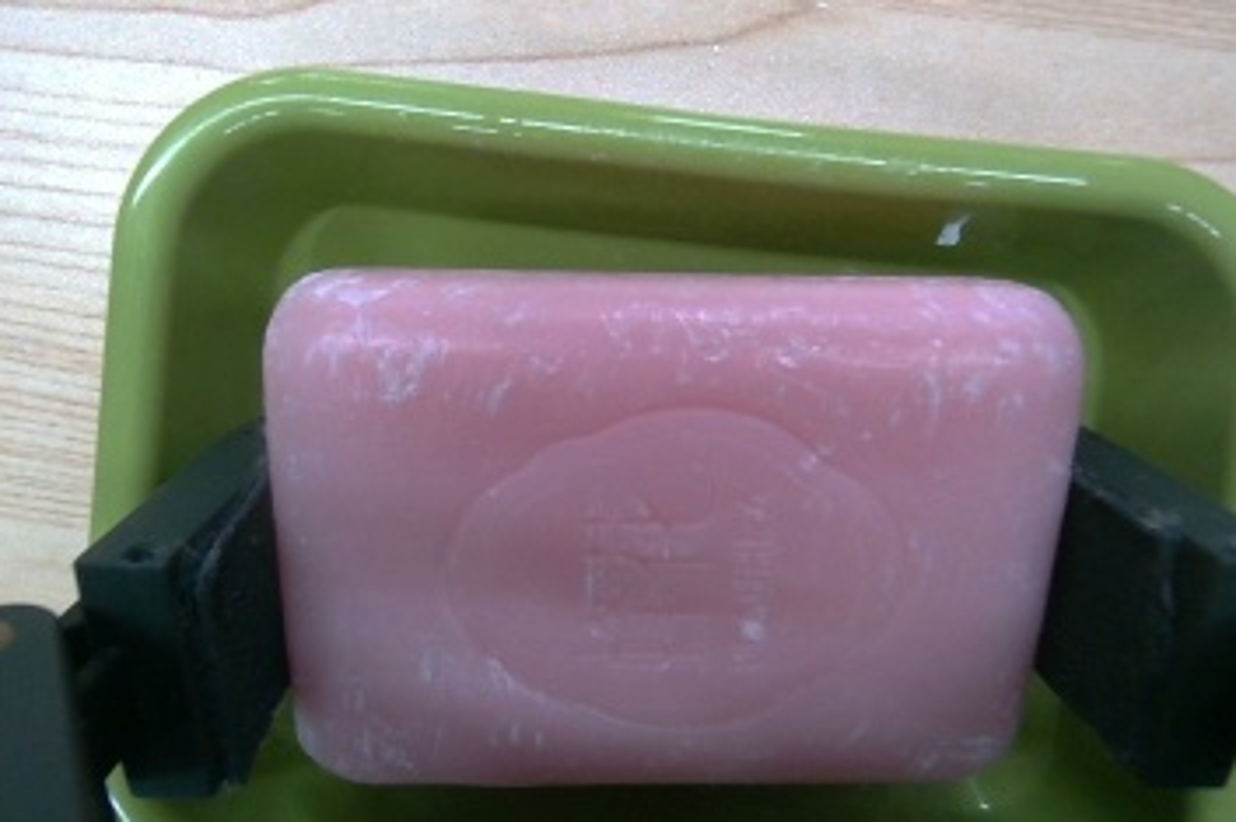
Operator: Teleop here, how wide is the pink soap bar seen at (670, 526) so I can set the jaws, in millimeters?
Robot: Around 49 mm
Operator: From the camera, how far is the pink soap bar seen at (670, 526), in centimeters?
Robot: Around 7.0 cm
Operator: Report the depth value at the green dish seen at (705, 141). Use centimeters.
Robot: Around 7.2 cm
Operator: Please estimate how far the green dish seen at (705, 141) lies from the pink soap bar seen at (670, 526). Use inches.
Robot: Around 1.4 in
